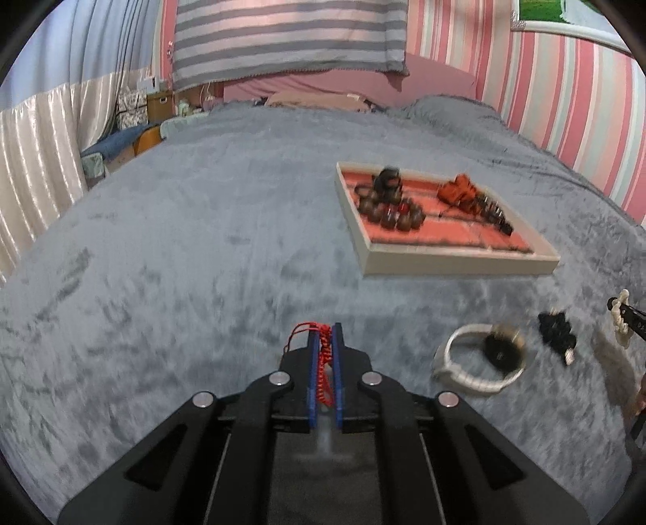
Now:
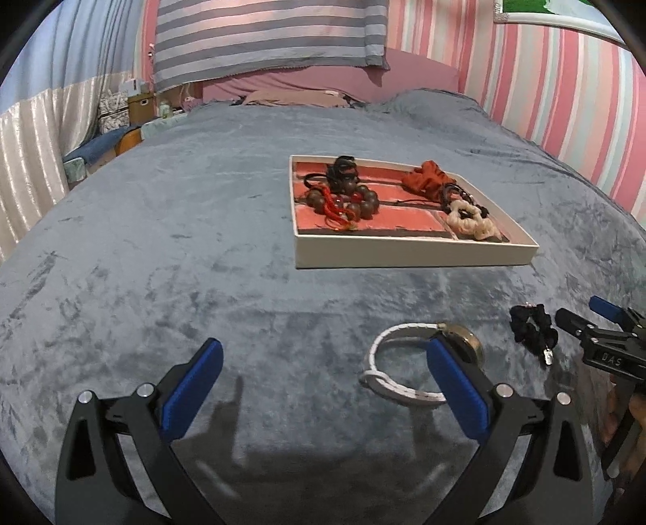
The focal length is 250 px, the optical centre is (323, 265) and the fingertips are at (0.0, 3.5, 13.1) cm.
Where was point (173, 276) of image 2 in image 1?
[241, 280]
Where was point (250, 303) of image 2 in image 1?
[327, 308]
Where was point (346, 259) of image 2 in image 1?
[408, 268]
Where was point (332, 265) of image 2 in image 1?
[395, 273]
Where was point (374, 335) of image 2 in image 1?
[443, 338]
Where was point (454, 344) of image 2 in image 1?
[504, 344]
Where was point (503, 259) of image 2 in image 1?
[530, 270]
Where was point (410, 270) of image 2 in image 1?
[458, 279]
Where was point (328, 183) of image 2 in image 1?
[376, 193]
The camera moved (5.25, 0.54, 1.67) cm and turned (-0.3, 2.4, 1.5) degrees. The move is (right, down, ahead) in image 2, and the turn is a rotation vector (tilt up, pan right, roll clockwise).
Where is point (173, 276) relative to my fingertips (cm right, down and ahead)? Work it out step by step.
In image 1: (241, 280)
Lens distortion: too large to triangulate
Depth ≈ 19.9 cm
Right of the camera ≈ -13.8 cm
Down from the camera ≈ 1.0 cm
From the fingertips = (right, down, depth) − fingertips = (-13.8, 1.0, 19.9) − (0.0, 3.5, 13.1) = (-13.8, -2.5, 6.8) cm
Between the fingers? no
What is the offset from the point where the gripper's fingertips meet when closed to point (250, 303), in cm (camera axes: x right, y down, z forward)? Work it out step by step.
In image 1: (327, 308)
Lens distortion: small
Corrected for the turn = (327, 308) rotated by (0.3, -2.4, -1.5) degrees = (318, 307)
Disparity in x = 318 − 250 = 68 px
Pixels from centre = 318 − 323 = -5 px
Depth = (focal length × move right − pixels from centre × move ahead) ÷ disparity = (250 × 5.25 − (-5) × 1.67) ÷ 68 = (1312.5 − (-8.35)) ÷ 68 = 1320.85 ÷ 68 = 19.4 cm
Right of the camera ≈ -6.0 cm
Down from the camera ≈ 3.1 cm
From the fingertips = (right, down, depth) − fingertips = (-6.0, 3.1, 19.4) − (0.0, 3.5, 13.1) = (-6.0, -0.4, 6.3) cm
Between the fingers? no
